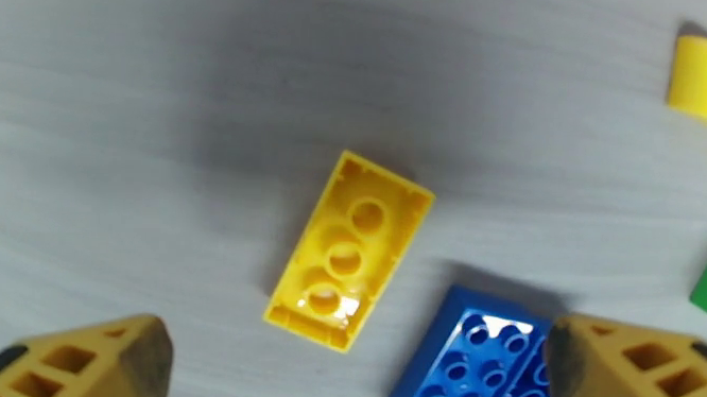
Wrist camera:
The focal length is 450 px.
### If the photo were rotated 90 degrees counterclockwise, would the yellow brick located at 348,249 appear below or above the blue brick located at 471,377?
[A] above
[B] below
B

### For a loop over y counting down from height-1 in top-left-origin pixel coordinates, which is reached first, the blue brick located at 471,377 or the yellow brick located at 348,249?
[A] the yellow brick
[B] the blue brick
B

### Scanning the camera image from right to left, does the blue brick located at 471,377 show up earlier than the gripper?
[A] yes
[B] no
A

